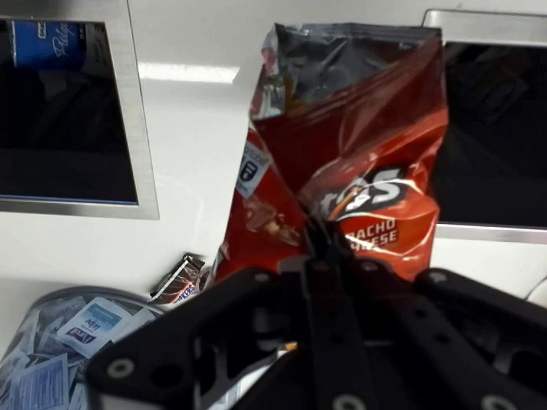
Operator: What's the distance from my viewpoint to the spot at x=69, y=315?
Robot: 41.5 centimetres
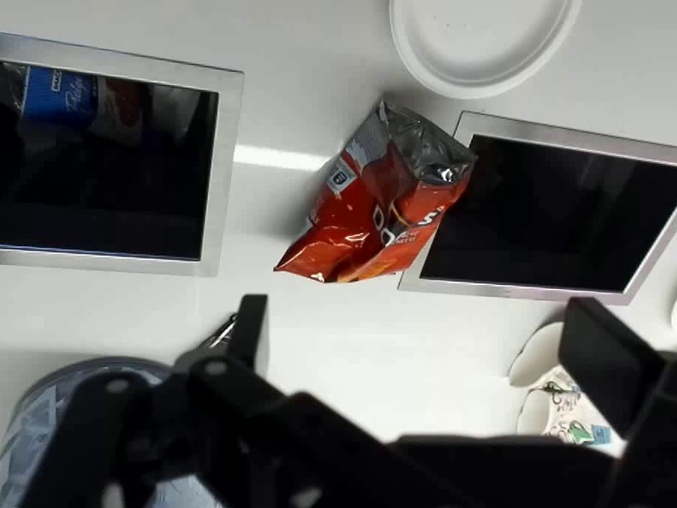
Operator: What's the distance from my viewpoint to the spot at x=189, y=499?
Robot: 45.3 centimetres
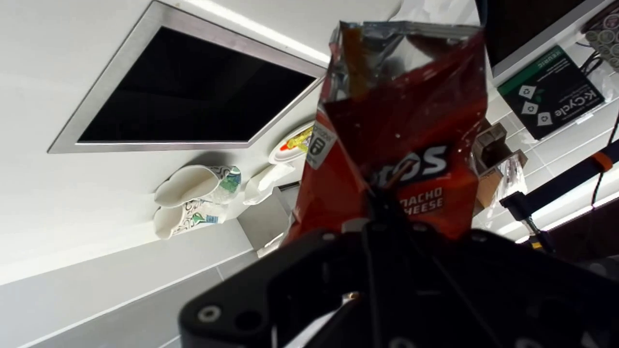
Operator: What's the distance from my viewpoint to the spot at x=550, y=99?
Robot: 132.8 centimetres
